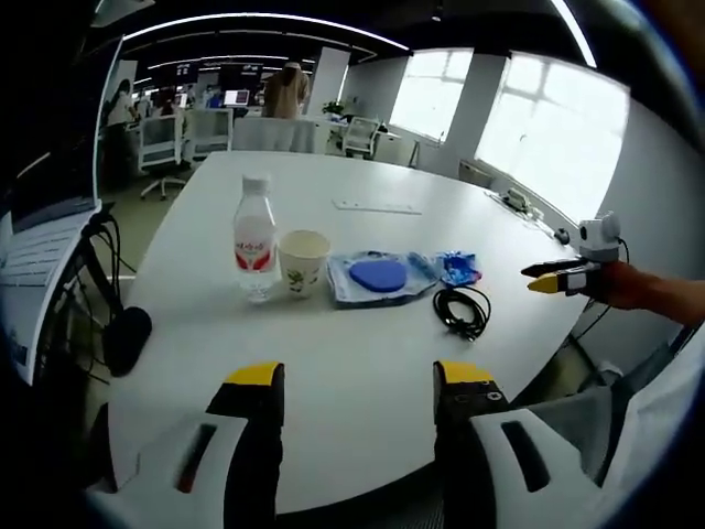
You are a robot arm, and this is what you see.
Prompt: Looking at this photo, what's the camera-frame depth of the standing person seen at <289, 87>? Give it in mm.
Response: 1988 mm

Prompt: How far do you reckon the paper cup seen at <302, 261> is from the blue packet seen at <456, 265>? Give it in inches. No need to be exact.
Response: 14 in

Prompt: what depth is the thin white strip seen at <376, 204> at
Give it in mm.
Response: 687 mm

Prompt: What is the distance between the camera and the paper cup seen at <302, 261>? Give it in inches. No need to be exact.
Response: 11 in

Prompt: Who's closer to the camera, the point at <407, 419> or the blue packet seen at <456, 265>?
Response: the point at <407, 419>

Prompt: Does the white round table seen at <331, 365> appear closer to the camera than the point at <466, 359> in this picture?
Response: yes

